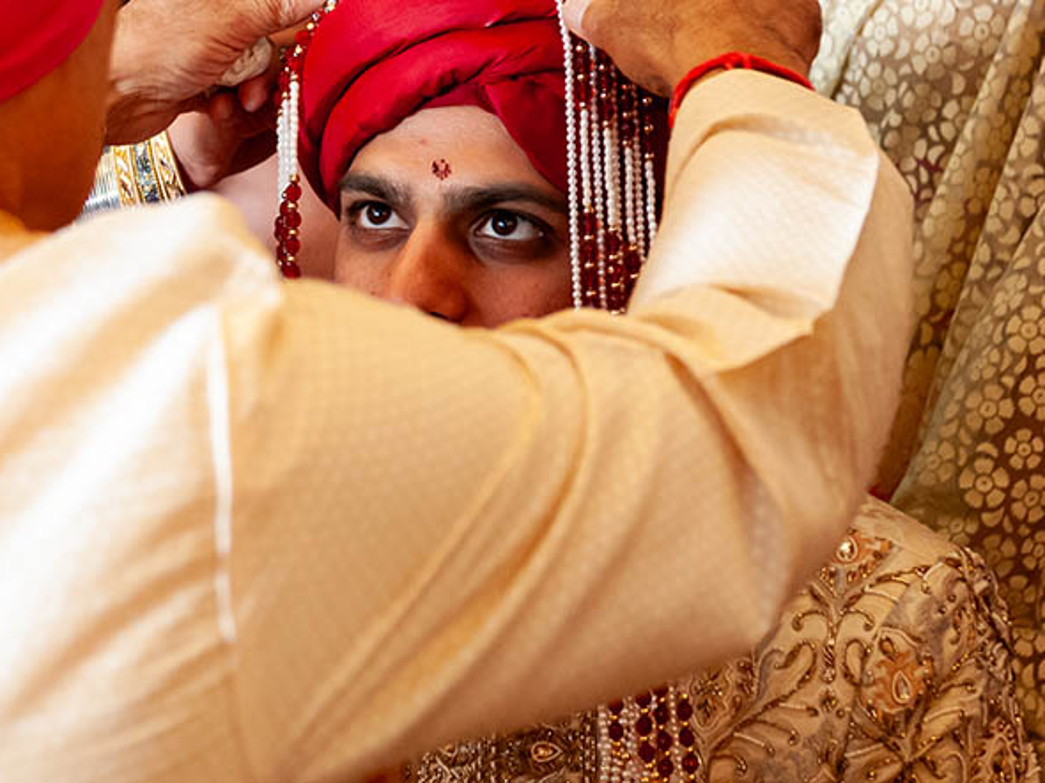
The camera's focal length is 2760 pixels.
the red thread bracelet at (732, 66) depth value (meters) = 1.240
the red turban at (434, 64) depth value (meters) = 1.500
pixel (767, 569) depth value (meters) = 1.096
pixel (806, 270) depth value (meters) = 1.134
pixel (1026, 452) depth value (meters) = 1.782
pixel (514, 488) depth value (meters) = 1.045
